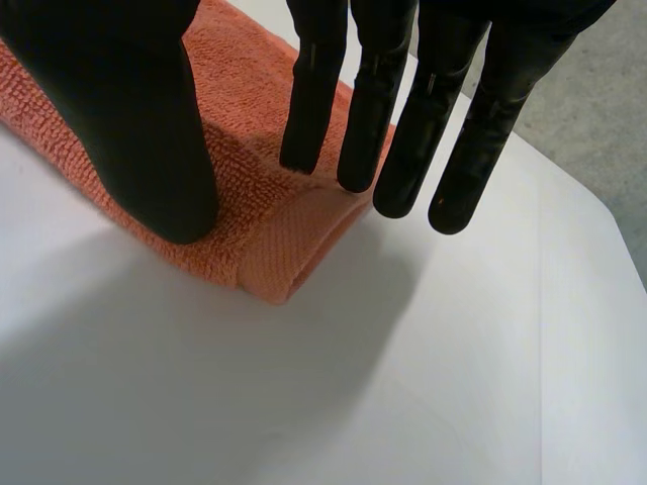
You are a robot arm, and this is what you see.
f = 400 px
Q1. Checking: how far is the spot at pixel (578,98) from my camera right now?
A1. 52.4 cm

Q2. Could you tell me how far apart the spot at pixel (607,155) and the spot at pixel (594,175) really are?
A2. 3.0 cm

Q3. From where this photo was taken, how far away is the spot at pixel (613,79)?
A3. 50.0 cm

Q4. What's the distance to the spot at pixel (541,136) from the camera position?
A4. 56.1 cm

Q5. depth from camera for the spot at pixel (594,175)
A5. 55.2 cm

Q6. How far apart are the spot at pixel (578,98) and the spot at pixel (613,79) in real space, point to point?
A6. 4.0 cm

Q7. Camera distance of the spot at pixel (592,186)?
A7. 55.9 cm

